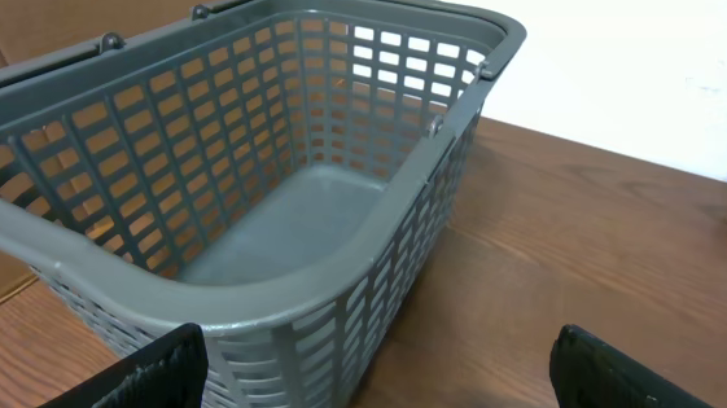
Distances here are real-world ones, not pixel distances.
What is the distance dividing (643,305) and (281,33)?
21.30 inches

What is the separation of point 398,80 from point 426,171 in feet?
1.031

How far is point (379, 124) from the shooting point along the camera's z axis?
0.561m

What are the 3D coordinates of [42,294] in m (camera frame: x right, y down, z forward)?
(-0.371, 0.105, 0.495)

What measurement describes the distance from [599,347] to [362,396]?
360 millimetres

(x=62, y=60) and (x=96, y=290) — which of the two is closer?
(x=96, y=290)

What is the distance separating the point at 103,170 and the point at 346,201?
30.4 cm

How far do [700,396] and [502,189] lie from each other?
341 mm

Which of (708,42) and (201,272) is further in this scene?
(708,42)

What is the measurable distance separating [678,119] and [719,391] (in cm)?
43.2

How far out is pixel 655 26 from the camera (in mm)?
599

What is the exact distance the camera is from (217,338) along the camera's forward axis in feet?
0.495

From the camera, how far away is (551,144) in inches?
29.11

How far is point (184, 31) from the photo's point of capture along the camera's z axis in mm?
395

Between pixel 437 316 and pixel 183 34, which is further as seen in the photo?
pixel 437 316

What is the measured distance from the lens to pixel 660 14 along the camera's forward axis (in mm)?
588

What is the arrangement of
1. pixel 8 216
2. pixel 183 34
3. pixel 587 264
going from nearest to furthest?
pixel 8 216 → pixel 183 34 → pixel 587 264

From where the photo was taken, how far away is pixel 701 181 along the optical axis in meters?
0.655

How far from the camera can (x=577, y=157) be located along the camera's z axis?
710 mm

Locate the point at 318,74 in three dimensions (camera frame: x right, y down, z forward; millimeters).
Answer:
(-59, -171, 555)

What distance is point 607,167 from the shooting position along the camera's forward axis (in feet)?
2.252

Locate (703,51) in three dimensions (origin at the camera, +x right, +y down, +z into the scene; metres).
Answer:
(0.491, -0.221, 0.584)

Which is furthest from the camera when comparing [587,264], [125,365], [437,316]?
[587,264]
